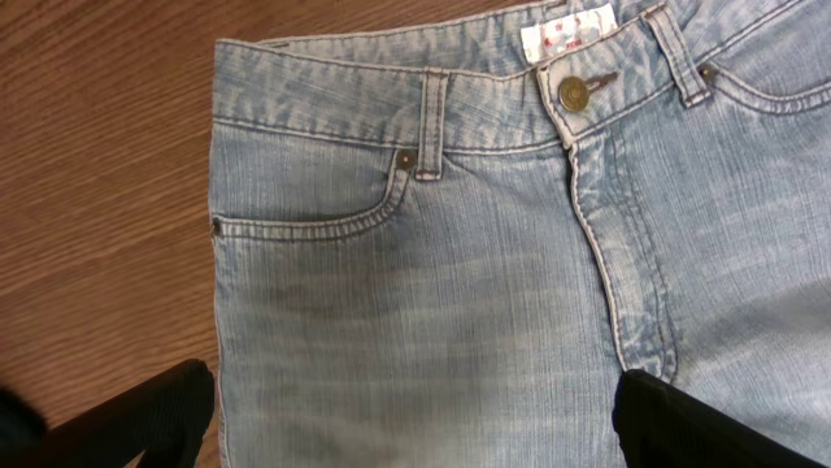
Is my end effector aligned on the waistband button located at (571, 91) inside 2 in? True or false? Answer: False
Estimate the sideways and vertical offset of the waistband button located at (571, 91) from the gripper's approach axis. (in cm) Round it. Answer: Right by 8 cm, then up by 4 cm
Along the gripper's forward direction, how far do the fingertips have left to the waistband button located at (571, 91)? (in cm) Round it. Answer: 16 cm
